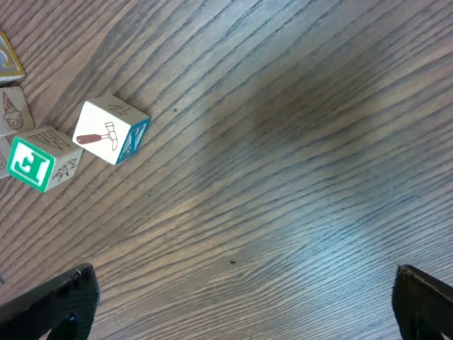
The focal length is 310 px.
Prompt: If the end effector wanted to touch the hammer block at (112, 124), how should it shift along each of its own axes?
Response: left 7.7cm, up 2.0cm, forward 10.1cm

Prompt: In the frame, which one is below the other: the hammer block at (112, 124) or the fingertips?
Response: the fingertips

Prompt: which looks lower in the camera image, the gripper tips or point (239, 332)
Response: point (239, 332)

